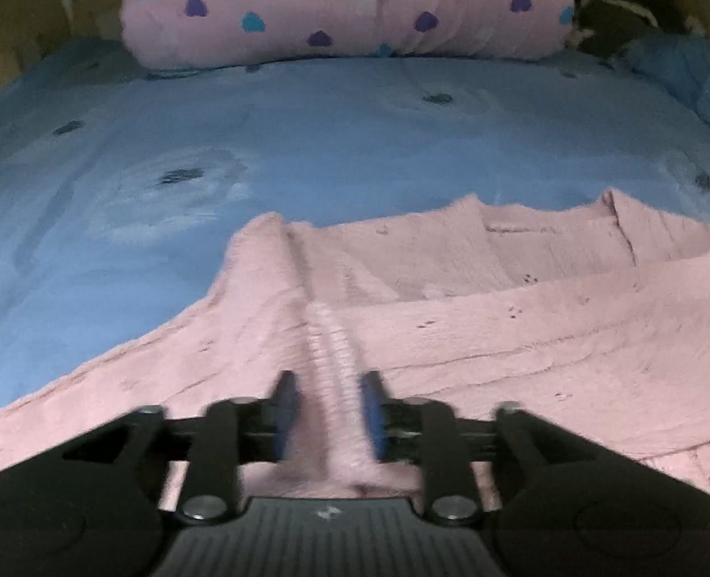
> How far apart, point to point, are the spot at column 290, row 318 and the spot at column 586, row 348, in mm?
153 mm
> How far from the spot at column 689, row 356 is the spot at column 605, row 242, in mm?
113 mm
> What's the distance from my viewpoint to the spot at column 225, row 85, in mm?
619 mm
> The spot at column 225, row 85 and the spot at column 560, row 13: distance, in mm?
622 mm
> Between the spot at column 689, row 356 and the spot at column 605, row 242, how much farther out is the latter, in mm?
84 mm
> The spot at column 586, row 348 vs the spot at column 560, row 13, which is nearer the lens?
The spot at column 586, row 348
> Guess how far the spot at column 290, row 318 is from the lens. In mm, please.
199 mm
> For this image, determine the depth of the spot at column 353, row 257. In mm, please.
251 mm
